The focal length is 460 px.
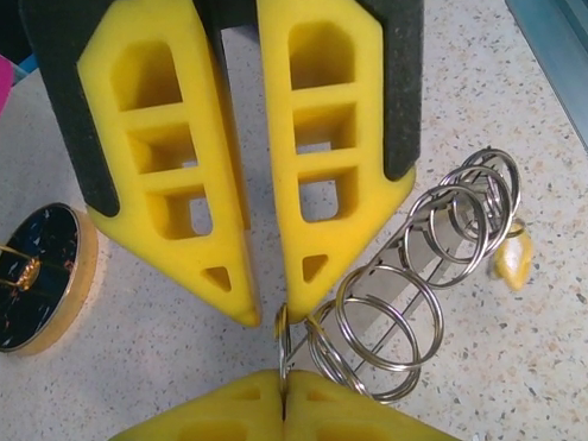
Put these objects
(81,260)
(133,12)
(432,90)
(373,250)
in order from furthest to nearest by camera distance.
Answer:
(81,260)
(432,90)
(373,250)
(133,12)

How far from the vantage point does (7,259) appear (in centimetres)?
48.1

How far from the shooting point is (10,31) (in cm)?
71.4

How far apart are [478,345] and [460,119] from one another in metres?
0.140

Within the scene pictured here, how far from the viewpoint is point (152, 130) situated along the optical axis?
0.253 feet

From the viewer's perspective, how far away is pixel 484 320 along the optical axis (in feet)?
0.797

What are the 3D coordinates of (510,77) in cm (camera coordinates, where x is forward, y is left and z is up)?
(28.9, -13.3, 8.8)

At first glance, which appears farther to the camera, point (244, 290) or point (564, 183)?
point (564, 183)

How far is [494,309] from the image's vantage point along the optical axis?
9.54 inches

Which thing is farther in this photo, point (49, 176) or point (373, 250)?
point (49, 176)

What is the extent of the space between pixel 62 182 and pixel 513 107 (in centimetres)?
46.8

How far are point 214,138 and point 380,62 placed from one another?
1.17 inches

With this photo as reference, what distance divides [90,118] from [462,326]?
8.82 inches

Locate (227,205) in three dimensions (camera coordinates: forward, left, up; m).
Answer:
(0.081, 0.012, 0.003)

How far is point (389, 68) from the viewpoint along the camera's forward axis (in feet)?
0.246

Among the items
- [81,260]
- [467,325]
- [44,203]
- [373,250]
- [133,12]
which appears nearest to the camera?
[133,12]

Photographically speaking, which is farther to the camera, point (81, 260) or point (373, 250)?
point (81, 260)

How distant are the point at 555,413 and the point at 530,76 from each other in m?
0.190

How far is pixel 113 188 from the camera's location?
0.079 meters

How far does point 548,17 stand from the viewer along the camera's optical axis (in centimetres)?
29.7

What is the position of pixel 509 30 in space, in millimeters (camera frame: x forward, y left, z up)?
(302, -138, 122)

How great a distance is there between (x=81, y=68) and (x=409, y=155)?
56mm

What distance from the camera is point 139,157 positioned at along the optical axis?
0.080 meters
